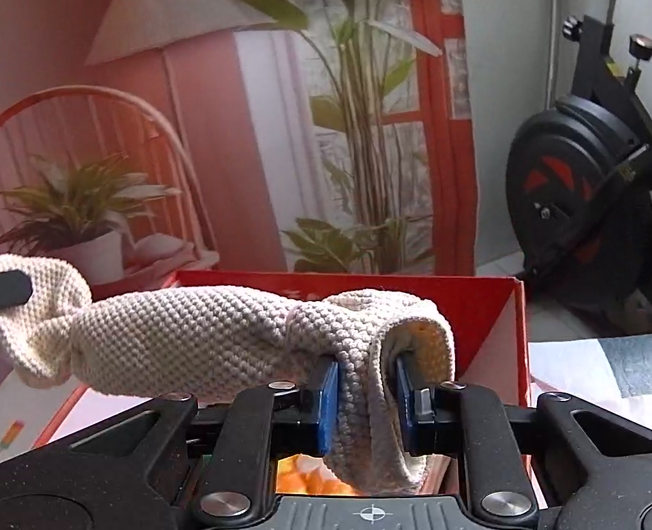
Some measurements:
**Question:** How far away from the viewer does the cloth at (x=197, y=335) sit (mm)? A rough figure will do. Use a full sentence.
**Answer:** Measured from the camera, the cloth at (x=197, y=335) is 147 mm away.

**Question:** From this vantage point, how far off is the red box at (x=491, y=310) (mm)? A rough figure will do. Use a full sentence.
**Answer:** The distance from the camera to the red box at (x=491, y=310) comes out to 352 mm.

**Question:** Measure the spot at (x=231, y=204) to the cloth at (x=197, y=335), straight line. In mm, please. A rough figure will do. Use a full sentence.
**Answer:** From the spot at (x=231, y=204) to the cloth at (x=197, y=335) it is 652 mm.

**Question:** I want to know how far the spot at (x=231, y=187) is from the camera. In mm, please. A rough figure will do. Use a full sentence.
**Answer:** The spot at (x=231, y=187) lies at roughly 761 mm from the camera.

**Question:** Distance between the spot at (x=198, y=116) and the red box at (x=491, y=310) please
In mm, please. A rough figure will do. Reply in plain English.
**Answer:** Straight-line distance, the spot at (x=198, y=116) to the red box at (x=491, y=310): 535 mm.

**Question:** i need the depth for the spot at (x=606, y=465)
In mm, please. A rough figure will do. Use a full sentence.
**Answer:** The spot at (x=606, y=465) sits 58 mm from the camera.

